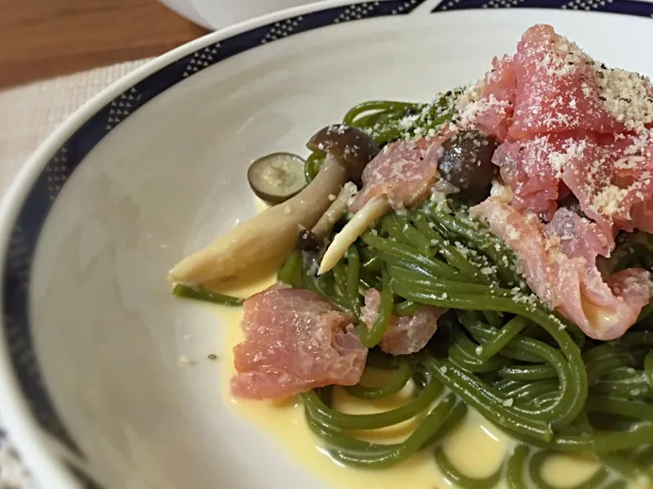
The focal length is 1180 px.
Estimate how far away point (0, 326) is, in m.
0.220
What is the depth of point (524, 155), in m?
0.266
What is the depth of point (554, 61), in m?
0.269
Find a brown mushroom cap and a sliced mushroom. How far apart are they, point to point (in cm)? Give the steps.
Brown mushroom cap: pixel (345, 146), depth ≈ 29.3 cm
Sliced mushroom: pixel (282, 216), depth ≈ 28.9 cm
Difference in the image plane ≈ 2.3 cm
Depth difference = 29.3 - 28.9 = 0.4 cm
Total distance = √(difference in the image plane² + depth difference²) = √(2.3² + 0.4²) = 2.3 cm
